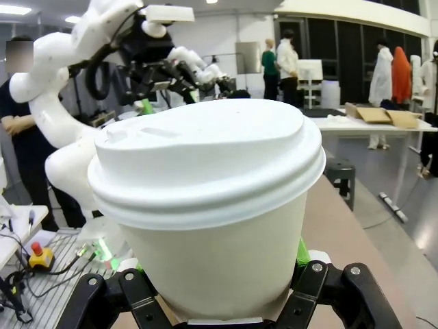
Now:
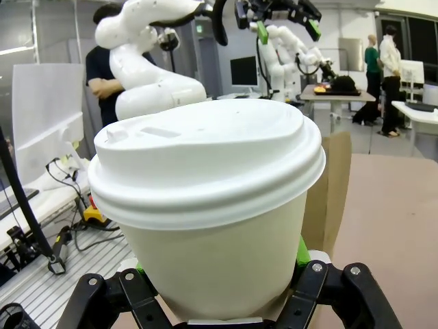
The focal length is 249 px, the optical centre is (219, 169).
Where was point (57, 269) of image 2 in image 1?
[25, 318]
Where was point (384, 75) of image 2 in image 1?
[282, 77]
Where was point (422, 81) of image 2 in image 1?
[320, 78]
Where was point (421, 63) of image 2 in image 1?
[320, 61]
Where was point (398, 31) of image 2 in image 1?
[296, 33]
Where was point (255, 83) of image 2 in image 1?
[155, 99]
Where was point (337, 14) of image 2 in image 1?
[235, 19]
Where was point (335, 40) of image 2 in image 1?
[231, 45]
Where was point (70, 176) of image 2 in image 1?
[6, 226]
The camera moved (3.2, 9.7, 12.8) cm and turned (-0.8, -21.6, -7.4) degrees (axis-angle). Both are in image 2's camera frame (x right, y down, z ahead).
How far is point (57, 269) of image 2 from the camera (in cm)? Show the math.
Match in image 1: (25, 318)
Lens distortion: too large to triangulate
Estimated depth ≈ 53.3 cm
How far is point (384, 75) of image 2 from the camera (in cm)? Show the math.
Match in image 1: (282, 77)
Lens distortion: too large to triangulate
Estimated depth ≈ 311.7 cm
